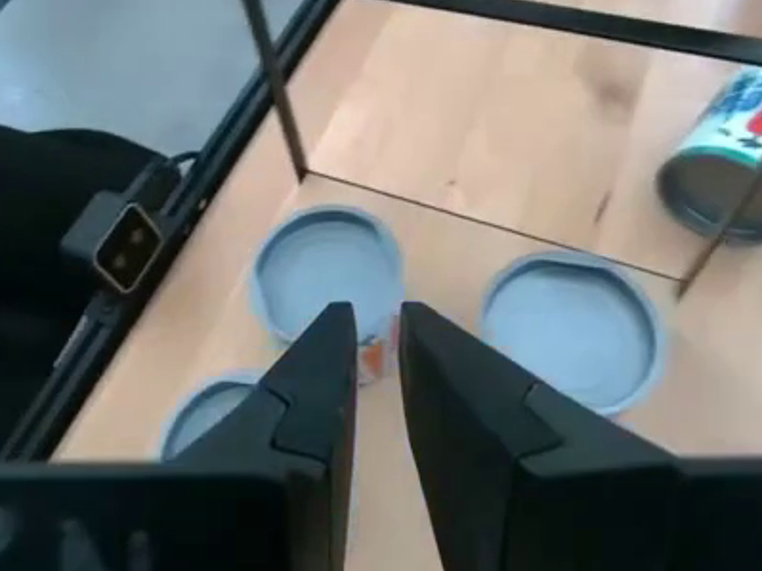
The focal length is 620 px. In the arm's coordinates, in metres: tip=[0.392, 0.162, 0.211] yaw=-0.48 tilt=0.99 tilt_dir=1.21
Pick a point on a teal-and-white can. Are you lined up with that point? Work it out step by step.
Teal-and-white can: at (703, 180)
Spot straight below the gripper: (434, 534)
Offset right in the image ≈ 0.157 m
Offset up in the image ≈ 0.155 m
Image right, in the arm's axes = (cos(yaw), sin(yaw)) = (cos(-0.48), sin(-0.48)) = (0.887, -0.462)
Image up, in the arm's axes = (-sin(yaw), cos(yaw)) = (0.462, 0.887)
Move = offset right × image right + offset up × image up = 0.157 × (0.887, -0.462) + 0.155 × (0.462, 0.887) = (0.211, 0.065) m
Goal = tip + move = (0.392, 0.162) + (0.211, 0.065) = (0.603, 0.227) m
Length of the move = √(0.211² + 0.065²) = 0.221 m
Lined up (within 0.02 m)? 0.221 ≥ 0.02, so no
